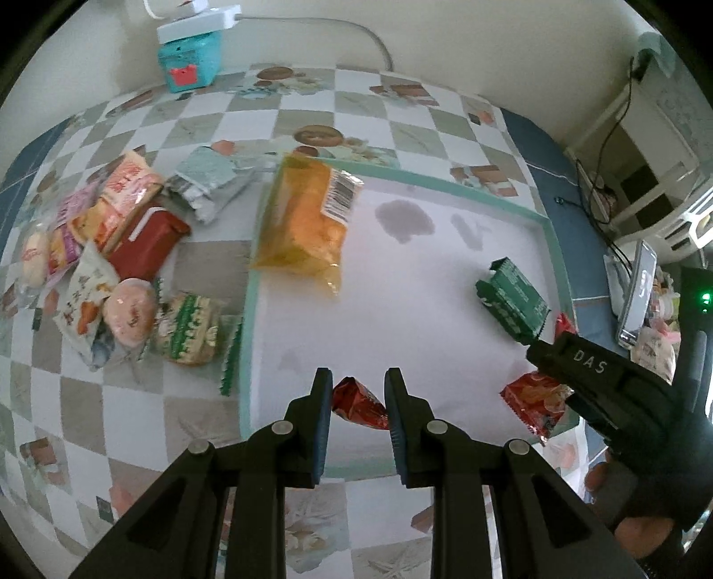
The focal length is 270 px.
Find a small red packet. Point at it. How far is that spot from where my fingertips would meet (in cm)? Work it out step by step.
Where the fingertips would meet: at (354, 377), depth ≈ 13.1 cm
Small red packet: at (358, 403), depth ≈ 11.9 cm
Ahead = object depth - fingertip depth = 11.9 - 13.1 = -1.2 cm
Right of the fingertips ≈ 0.2 cm
Down from the fingertips ≈ 0.9 cm
Total distance = √(ahead² + right² + down²) = √((-1.2)² + 0.2² + 0.9²) = 1.5 cm
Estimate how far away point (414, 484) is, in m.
0.067
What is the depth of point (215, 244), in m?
0.197
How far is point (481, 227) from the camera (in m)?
0.254
